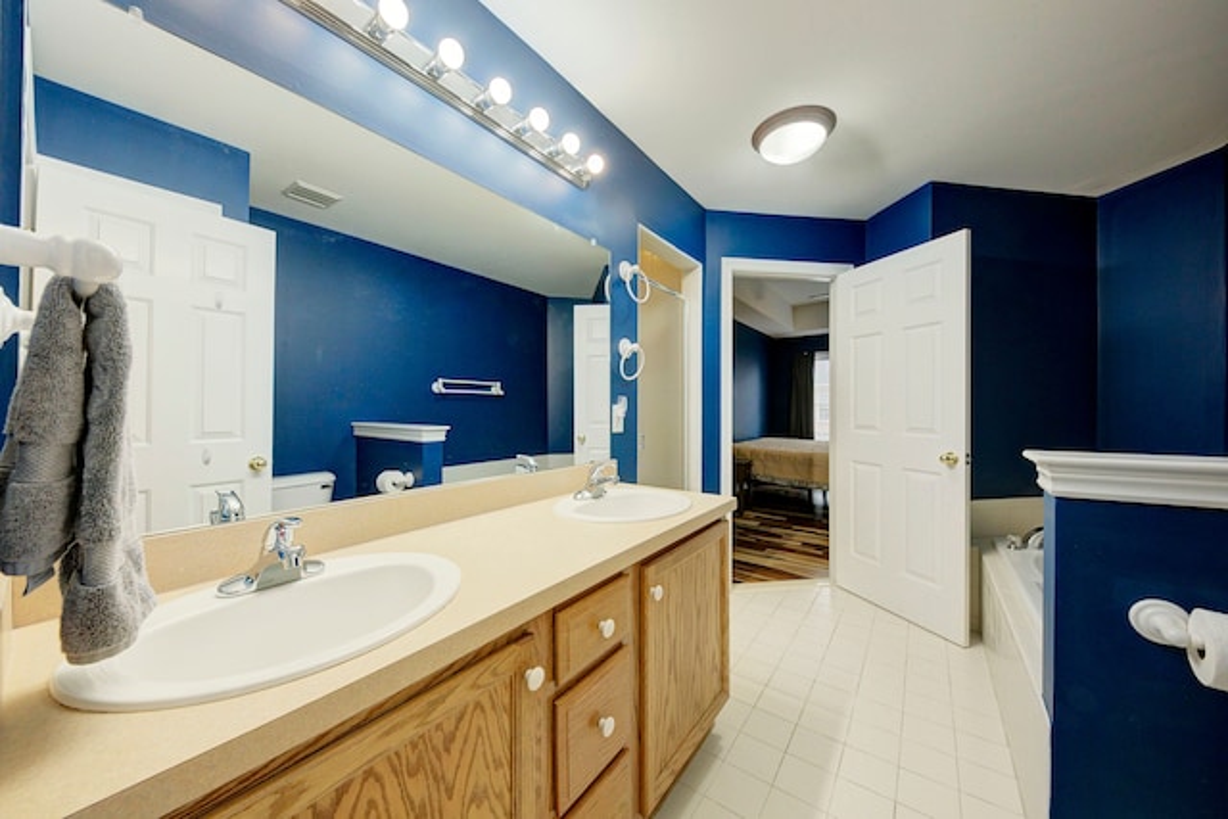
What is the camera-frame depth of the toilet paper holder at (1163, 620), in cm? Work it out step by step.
Opposite edges: (1127, 614), (1189, 628)
True size across the view ≈ 12.9 cm
Size in pixels = √((1189 − 1127)² + (628 − 614)²) = 64 px
Focal length ≈ 440 px
Depth = focal length × true size ÷ size in pixels = 440 × 12.9 ÷ 64 = 88.7 cm
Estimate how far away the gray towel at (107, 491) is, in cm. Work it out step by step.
Opposite edges: (107, 283), (107, 658)
True size across the view ≈ 35.2 cm
Size in pixels = 658 − 283 = 375 px
Depth = focal length × true size ÷ size in pixels = 440 × 35.2 ÷ 375 = 41.3 cm
